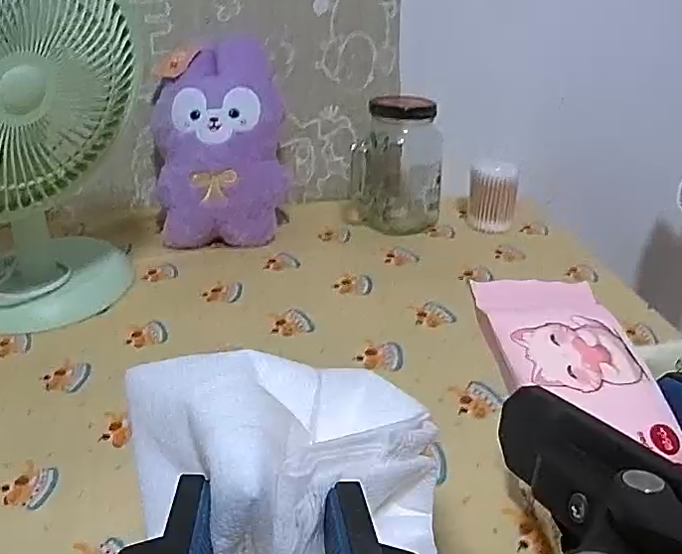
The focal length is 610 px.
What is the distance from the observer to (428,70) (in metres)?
0.712

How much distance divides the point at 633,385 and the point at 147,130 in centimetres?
63.1

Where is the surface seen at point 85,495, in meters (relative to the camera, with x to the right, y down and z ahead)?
(-0.145, 0.125, 0.313)

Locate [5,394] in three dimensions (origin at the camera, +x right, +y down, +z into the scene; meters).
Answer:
(-0.243, 0.083, 0.393)

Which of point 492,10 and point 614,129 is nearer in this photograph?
point 492,10

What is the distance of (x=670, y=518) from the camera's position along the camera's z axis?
6.8 centimetres

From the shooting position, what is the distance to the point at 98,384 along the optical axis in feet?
1.349

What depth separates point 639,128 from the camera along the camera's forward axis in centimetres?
81.0

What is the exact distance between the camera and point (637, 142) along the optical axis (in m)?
0.821

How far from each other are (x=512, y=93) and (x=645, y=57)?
0.233m

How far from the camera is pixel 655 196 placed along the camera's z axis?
869 millimetres

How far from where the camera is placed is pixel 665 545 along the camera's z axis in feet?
0.212

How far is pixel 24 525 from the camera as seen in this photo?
0.287 m

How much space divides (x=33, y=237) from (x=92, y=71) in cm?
18.0

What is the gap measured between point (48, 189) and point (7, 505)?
9.52 inches

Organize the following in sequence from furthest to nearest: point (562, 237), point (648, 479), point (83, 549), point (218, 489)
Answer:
point (562, 237) → point (83, 549) → point (218, 489) → point (648, 479)

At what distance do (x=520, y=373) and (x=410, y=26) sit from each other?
0.635 meters

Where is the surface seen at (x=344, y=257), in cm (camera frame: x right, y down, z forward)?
(0.4, -1.9, 60.5)

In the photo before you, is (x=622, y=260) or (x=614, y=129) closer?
(x=614, y=129)

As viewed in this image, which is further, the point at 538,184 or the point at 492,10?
the point at 538,184

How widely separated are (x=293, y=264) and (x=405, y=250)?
116 millimetres

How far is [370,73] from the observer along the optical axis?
27.54 inches

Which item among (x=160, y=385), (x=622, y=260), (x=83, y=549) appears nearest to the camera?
(x=160, y=385)
